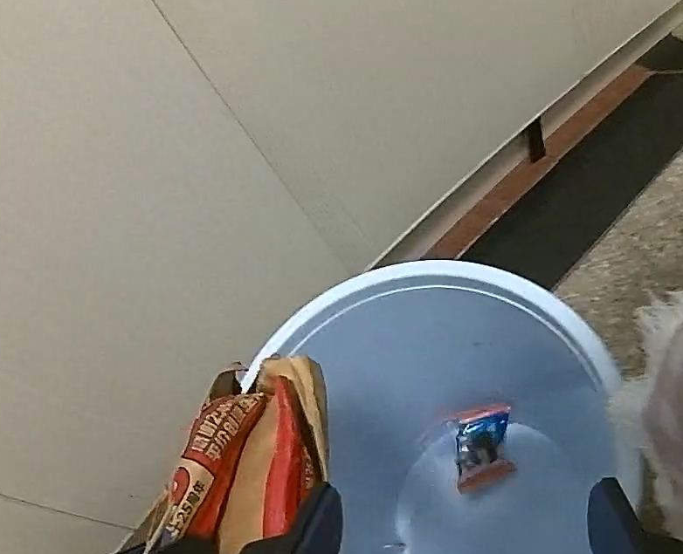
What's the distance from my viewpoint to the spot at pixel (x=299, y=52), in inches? 15.3 inches from the camera.
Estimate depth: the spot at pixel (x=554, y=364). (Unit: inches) 12.7 inches or so.
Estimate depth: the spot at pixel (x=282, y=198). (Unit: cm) Depth: 46.0 centimetres.
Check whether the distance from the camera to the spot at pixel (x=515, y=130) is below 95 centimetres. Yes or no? yes
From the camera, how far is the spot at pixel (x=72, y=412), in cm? 42.1 centimetres.
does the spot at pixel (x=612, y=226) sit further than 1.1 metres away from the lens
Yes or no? no
